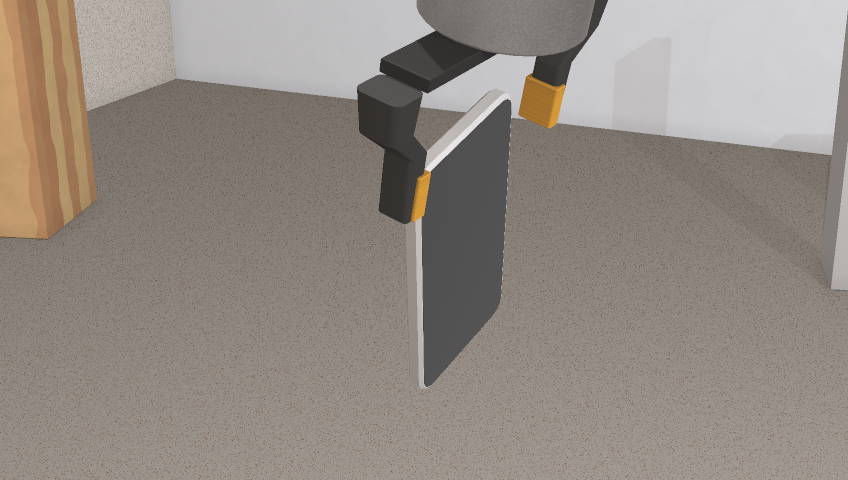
<question>How far is the phone at pixel (458,238) from where the picture was taken? Use a full sentence.</question>
<answer>The phone at pixel (458,238) appears at a camera distance of 52.9 cm.</answer>
<question>How far away from the viewer does point (423,461) sit? Use a full sentence.</question>
<answer>The range from the camera to point (423,461) is 181.6 cm.</answer>
<question>Tell me the distance from the camera to point (455,285). Use a full sentence.</question>
<answer>Relative to the camera, point (455,285) sits at a depth of 54.9 cm.</answer>
